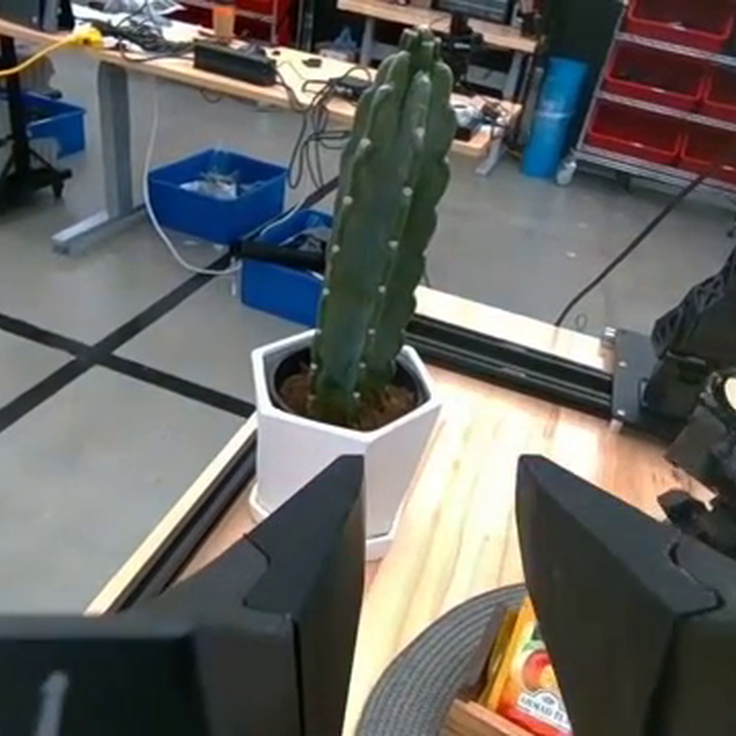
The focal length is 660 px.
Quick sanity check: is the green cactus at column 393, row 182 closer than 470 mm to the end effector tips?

Yes.

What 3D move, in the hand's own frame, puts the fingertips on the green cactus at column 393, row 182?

Left by 6 mm, then up by 30 mm, then forward by 287 mm.

